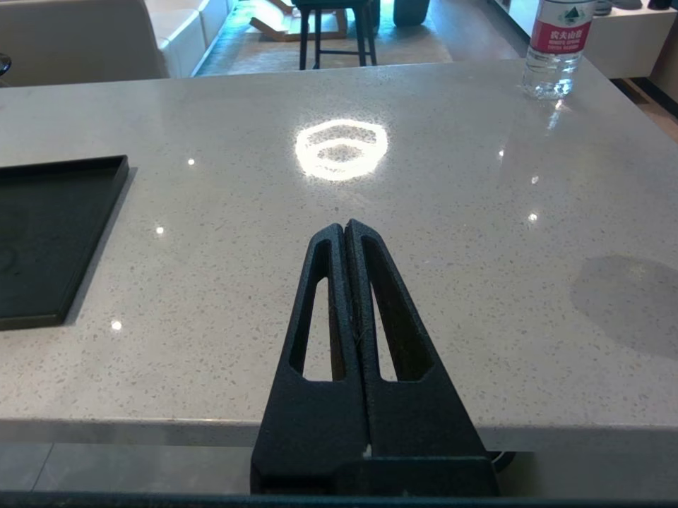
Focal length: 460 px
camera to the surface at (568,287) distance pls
I'd estimate 374 mm.

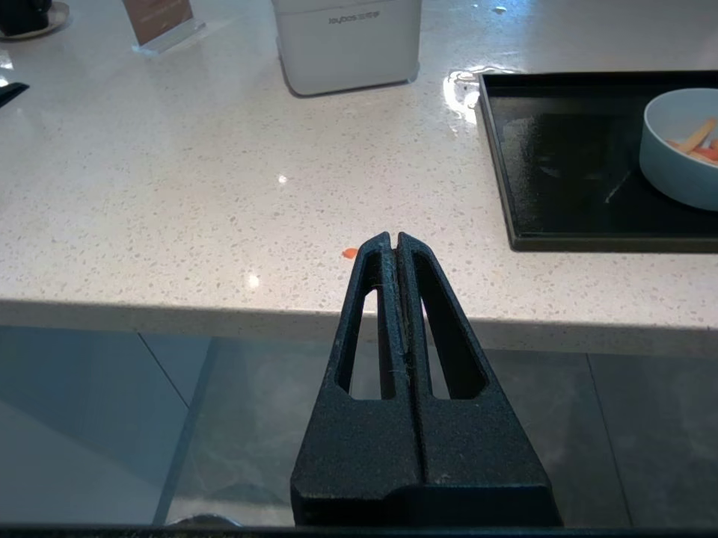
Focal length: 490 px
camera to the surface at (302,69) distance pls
I'd estimate 498 mm.

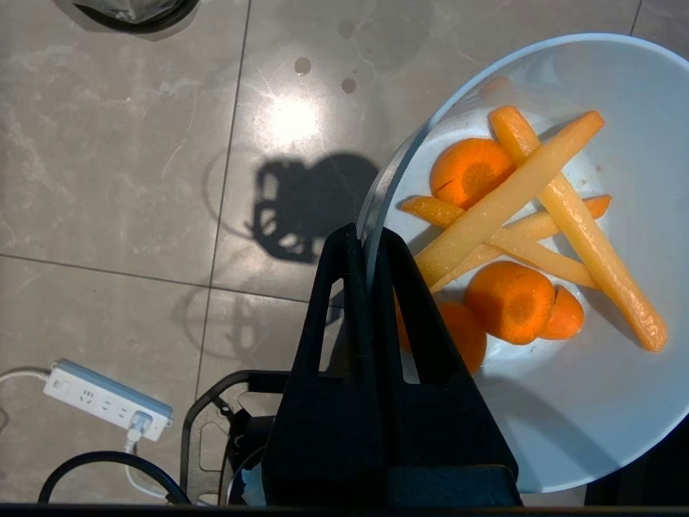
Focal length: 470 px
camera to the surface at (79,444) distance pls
I'd estimate 795 mm.

